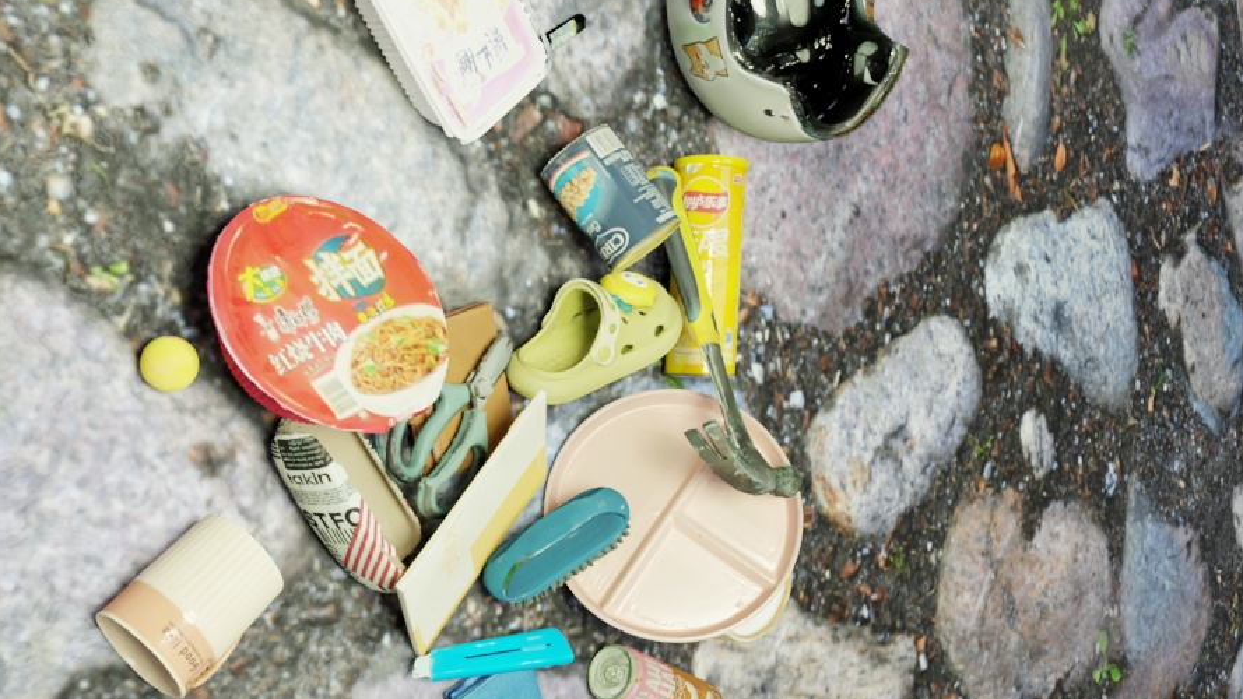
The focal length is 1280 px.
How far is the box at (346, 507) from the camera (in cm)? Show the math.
Edge pixels: (281, 421), (394, 591)
Actual size across the view ~ 15.9 cm
Size in the image = sqrt((394 - 281)**2 + (591 - 421)**2) = 204 px
Depth = focal length * actual size / size in the image = 1280 * 15.9 / 204 = 99.8 cm
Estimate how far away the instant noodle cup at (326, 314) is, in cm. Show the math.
Edge pixels: (211, 314), (445, 314)
Actual size across the view ~ 17.2 cm
Size in the image = 445 - 211 = 234 px
Depth = focal length * actual size / size in the image = 1280 * 17.2 / 234 = 94.1 cm
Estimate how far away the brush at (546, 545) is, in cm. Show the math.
Edge pixels: (486, 591), (627, 502)
Actual size across the view ~ 14.3 cm
Size in the image = sqrt((627 - 486)**2 + (591 - 502)**2) = 167 px
Depth = focal length * actual size / size in the image = 1280 * 14.3 / 167 = 109.6 cm
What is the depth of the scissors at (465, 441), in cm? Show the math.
Edge pixels: (385, 462), (513, 349)
Actual size across the view ~ 14.1 cm
Size in the image = sqrt((513 - 385)**2 + (462 - 349)**2) = 171 px
Depth = focal length * actual size / size in the image = 1280 * 14.1 / 171 = 105.5 cm
